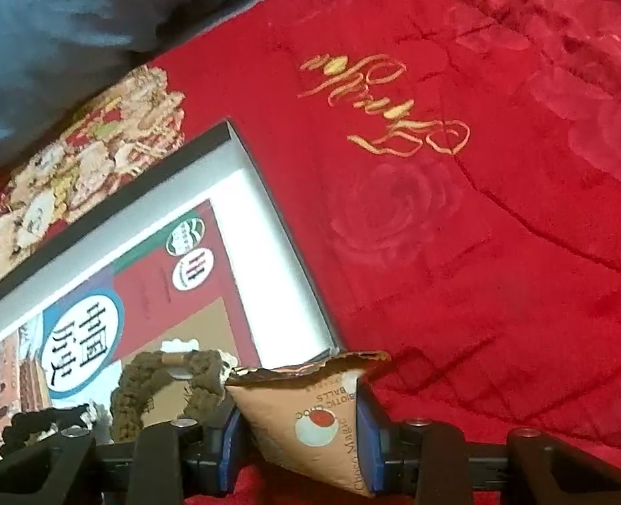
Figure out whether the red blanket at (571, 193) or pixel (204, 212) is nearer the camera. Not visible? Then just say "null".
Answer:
The red blanket at (571, 193).
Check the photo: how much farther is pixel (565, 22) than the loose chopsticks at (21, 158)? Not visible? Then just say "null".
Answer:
null
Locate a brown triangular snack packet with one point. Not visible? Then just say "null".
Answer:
(311, 420)
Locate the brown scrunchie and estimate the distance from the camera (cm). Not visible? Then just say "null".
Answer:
(158, 380), 23.9 centimetres
